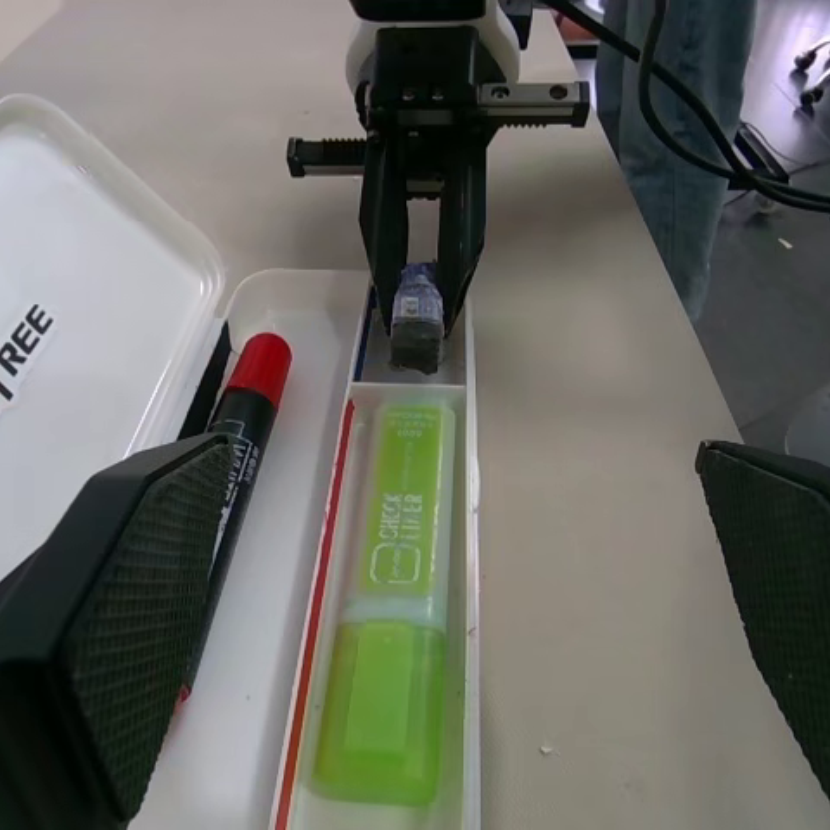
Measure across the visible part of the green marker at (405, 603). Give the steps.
Real size ~ 2.4 cm
Edges: (346, 599), (446, 607)
Size in the image = sqrt((446 - 346)**2 + (607 - 599)**2) = 100 px
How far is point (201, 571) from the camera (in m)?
0.090
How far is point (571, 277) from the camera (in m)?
0.278
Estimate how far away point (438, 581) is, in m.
0.165
